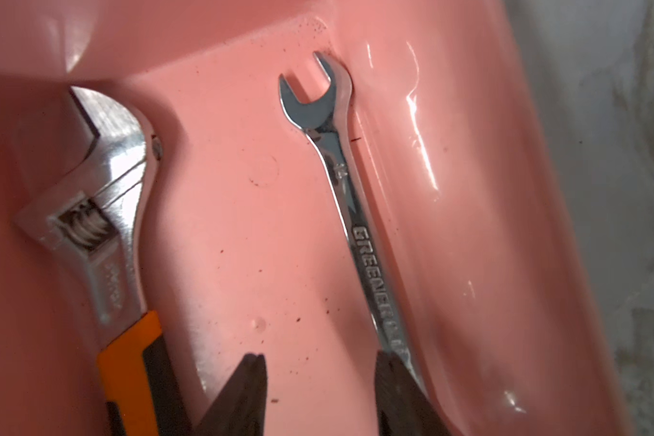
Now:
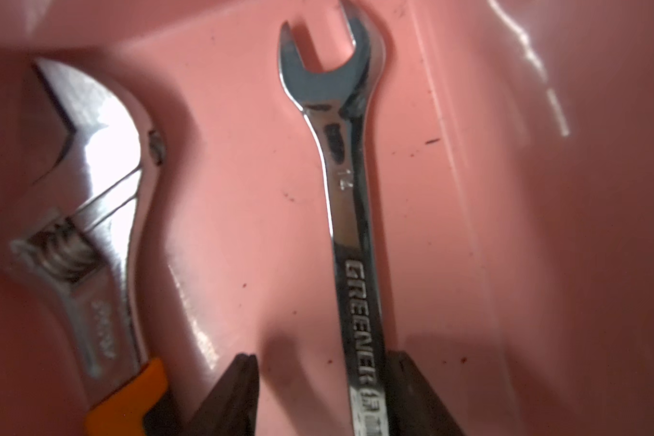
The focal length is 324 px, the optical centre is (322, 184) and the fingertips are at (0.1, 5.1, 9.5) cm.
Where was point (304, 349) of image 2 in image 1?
[268, 300]
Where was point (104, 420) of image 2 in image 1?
[112, 357]
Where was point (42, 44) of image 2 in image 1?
[75, 77]
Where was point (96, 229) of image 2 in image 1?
[111, 206]
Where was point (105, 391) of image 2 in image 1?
[113, 333]
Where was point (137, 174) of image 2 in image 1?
[143, 166]
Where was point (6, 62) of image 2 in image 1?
[49, 89]
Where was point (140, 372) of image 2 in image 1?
[140, 319]
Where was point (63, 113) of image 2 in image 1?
[91, 123]
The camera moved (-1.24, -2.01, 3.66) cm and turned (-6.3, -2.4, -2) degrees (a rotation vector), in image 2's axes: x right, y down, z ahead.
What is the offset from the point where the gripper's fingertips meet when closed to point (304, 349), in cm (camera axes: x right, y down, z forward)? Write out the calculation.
Same point in image 1: (268, 300)
Lens distortion: small
Without the rotation = (268, 300) rotated by (6.3, 2.4, 2) degrees = (280, 259)
Shift in y = 259 - 349 = -90 px
Pixels from centre = 259 - 184 = 75 px
Depth = (focal length * move down - pixels from centre * move ahead) / shift = (324 * (-2.01) - 75 * 3.66) / (-90) = (-651.24 - 274.5) / (-90) = -925.74 / (-90) = 10.3 cm
Right of the camera: about -0.6 cm
Down from the camera: about 4.9 cm
From the fingertips = (right, down, depth) - fingertips = (-0.6, 4.9, 10.3) - (0.1, 5.1, 9.5) = (-0.7, -0.2, 0.8) cm
Would closing now pinch that exact spot? maybe
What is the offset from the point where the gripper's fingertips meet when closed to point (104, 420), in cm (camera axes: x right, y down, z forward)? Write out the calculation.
Same point in image 1: (112, 357)
Lens distortion: small
Without the rotation = (112, 357) rotated by (6.3, 2.4, 2) degrees = (135, 303)
Shift in y = 303 - 420 = -117 px
Pixels from centre = 303 - 184 = 119 px
Depth = (focal length * move down - pixels from centre * move ahead) / shift = (324 * (-2.01) - 119 * 3.66) / (-117) = (-651.24 - 435.54) / (-117) = -1086.78 / (-117) = 9.3 cm
Right of the camera: about -6.3 cm
Down from the camera: about 6.3 cm
From the fingertips = (right, down, depth) - fingertips = (-6.3, 6.3, 9.3) - (0.1, 5.1, 9.5) = (-6.4, 1.2, -0.2) cm
Would closing now pinch that exact spot? no
